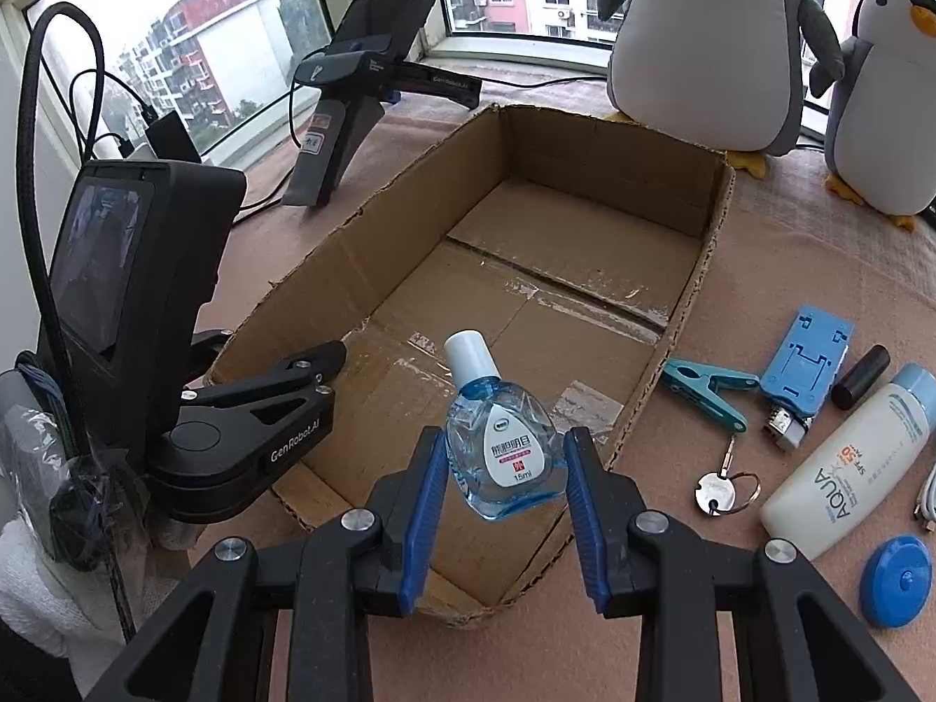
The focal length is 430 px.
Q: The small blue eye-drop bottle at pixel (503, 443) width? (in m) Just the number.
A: 0.028
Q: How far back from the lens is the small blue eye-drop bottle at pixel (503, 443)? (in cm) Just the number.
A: 11.0
